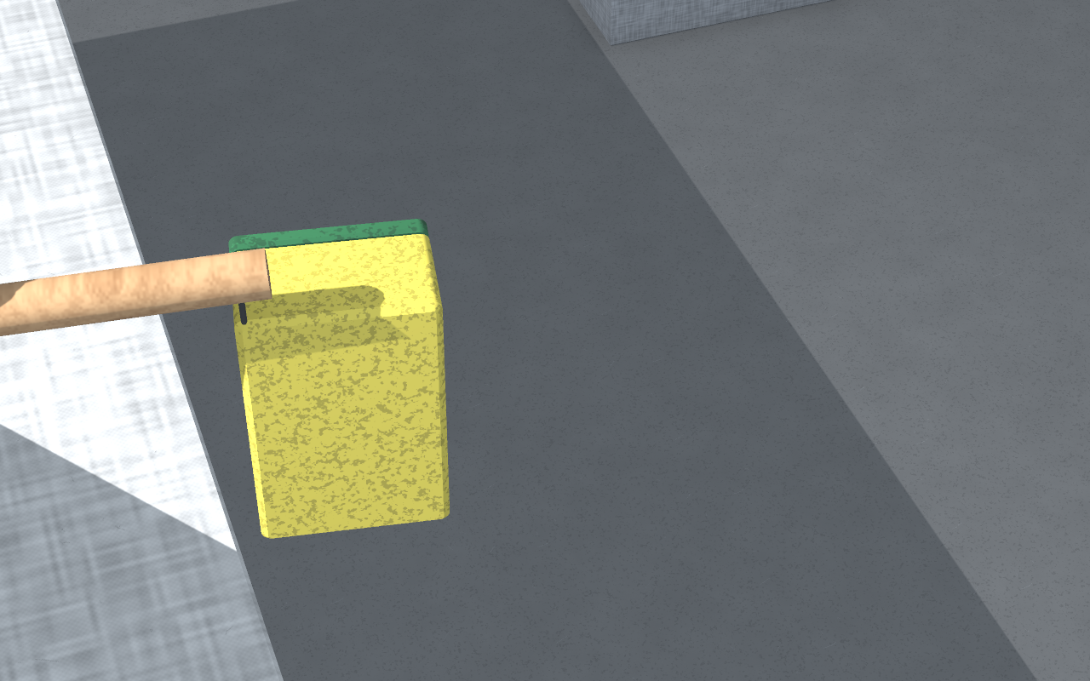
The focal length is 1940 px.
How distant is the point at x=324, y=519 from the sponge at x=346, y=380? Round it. About 6 centimetres
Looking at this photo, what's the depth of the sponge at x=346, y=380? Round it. About 54 centimetres
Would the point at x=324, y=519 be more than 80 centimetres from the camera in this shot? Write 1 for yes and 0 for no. 0
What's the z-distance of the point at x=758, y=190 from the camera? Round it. About 238 centimetres
